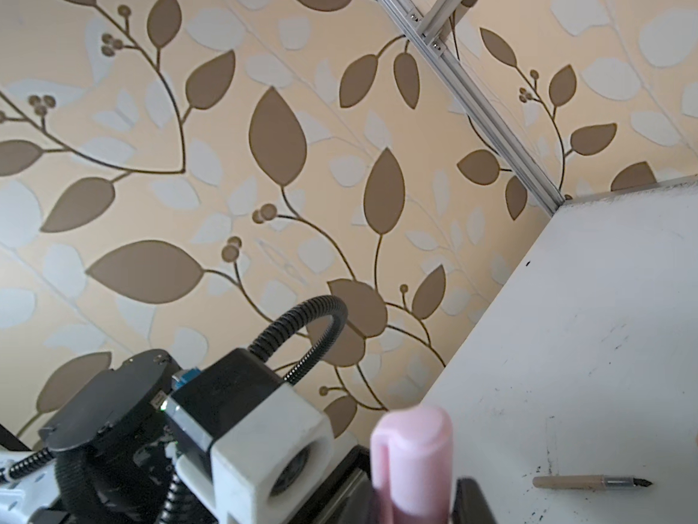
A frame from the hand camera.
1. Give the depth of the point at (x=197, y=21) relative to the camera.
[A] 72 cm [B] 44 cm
A
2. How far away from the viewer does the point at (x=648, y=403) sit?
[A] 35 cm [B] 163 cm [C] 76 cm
A
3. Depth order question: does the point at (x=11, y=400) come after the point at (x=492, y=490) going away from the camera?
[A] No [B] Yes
B
